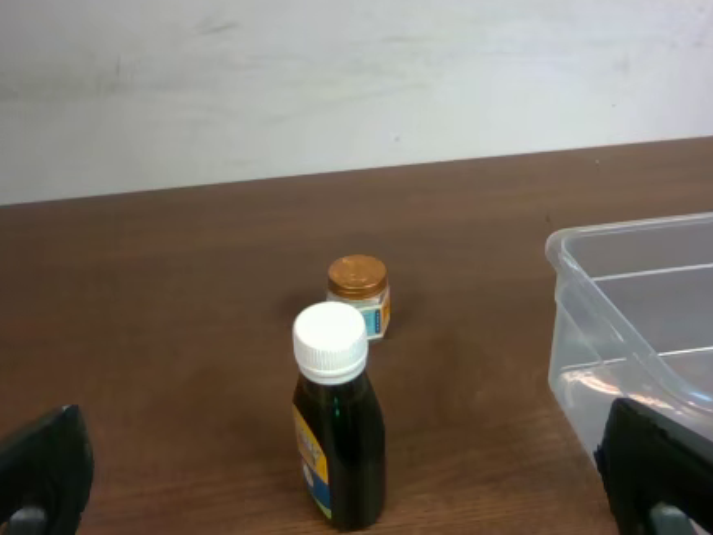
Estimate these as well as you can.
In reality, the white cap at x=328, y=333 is 29 millimeters wide.
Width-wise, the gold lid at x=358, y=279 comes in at 38 millimeters.
